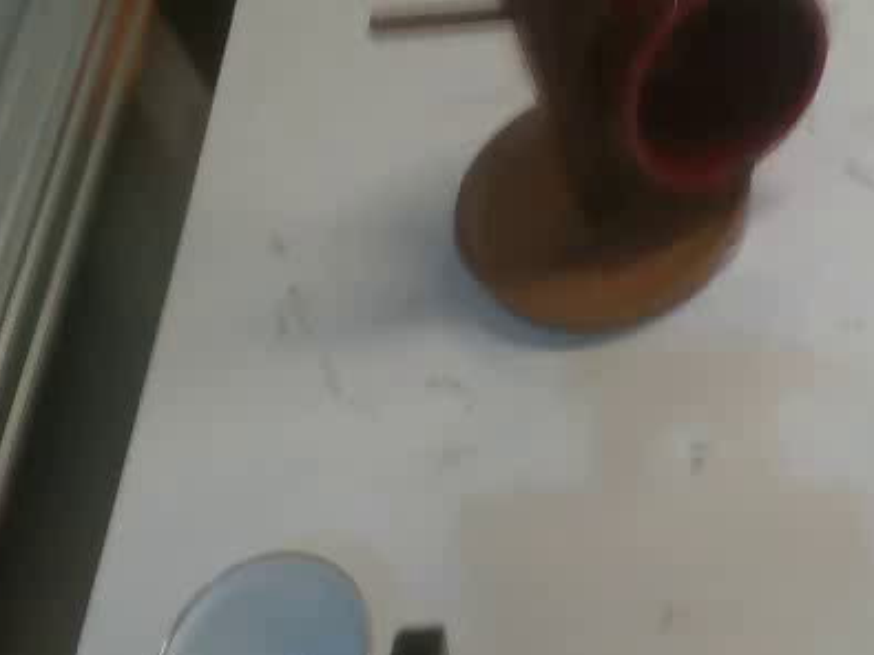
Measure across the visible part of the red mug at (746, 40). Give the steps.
True span ≈ 10.0 cm
Edge pixels: (599, 61), (827, 30)
Span in pixels = √((827 - 599)² + (61 - 30)²) = 230 px
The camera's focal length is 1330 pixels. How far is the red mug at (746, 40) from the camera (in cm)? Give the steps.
Depth = focal length · true span / span in pixels = 1330 · 10.0 / 230 = 57.8 cm
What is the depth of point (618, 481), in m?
0.59
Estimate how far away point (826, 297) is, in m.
0.60
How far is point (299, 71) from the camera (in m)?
0.80
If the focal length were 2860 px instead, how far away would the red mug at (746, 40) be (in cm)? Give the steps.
Depth = focal length · true span / span in pixels = 2860 · 10.0 / 230 = 124.3 cm
